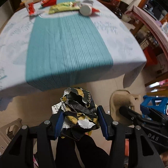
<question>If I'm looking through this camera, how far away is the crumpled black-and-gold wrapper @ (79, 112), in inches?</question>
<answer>approximately 3.8 inches</answer>
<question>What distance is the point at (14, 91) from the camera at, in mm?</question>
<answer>approximately 163 millimeters</answer>
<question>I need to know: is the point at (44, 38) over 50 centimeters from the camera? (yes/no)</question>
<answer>no</answer>
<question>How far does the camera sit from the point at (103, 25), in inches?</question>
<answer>approximately 9.5 inches</answer>
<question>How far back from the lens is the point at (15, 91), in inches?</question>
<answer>approximately 6.5 inches</answer>
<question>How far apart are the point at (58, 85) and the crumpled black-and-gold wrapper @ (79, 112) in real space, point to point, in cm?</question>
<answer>approximately 16.3 centimeters</answer>
